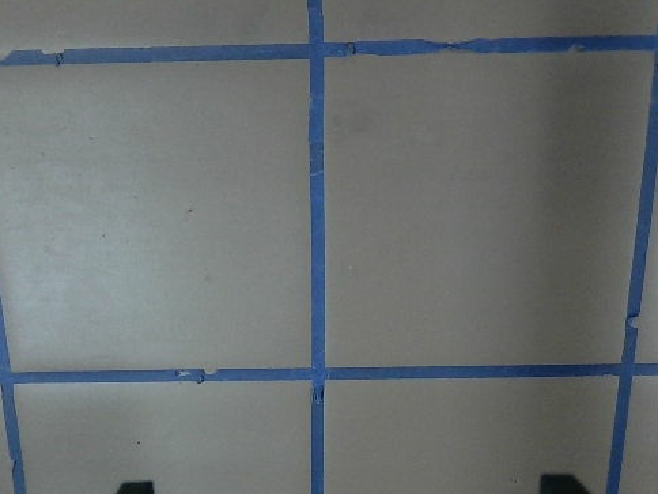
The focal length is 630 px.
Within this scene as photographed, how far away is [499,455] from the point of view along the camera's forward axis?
1.679 feet

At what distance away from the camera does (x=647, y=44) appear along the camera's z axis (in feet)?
1.47

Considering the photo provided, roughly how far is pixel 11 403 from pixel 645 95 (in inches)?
20.83

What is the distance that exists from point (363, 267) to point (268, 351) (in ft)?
0.33

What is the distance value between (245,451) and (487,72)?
342mm

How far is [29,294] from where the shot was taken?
0.47 meters

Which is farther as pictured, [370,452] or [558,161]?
[370,452]

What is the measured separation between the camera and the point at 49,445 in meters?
0.50

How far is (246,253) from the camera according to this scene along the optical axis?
469 millimetres

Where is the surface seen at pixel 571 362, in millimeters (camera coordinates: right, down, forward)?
(189, 90, 496)

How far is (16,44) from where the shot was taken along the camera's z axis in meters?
0.43

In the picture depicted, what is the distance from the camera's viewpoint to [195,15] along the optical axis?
0.43 meters

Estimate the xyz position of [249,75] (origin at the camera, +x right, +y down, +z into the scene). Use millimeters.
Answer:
(-56, -120, 442)

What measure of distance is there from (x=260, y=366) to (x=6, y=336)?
0.20 m

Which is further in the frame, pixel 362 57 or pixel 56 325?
pixel 56 325

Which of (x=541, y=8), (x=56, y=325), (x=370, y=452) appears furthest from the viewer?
(x=370, y=452)

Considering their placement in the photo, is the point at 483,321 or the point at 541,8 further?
the point at 483,321

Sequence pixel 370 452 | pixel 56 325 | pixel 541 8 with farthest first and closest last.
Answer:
pixel 370 452 > pixel 56 325 > pixel 541 8

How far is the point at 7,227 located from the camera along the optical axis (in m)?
0.46

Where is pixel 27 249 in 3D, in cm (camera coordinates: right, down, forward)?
(-22.5, 0.2, 46.1)

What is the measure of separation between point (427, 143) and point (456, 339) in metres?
0.15

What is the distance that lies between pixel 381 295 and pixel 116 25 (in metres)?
0.27

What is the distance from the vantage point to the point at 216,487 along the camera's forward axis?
510 mm
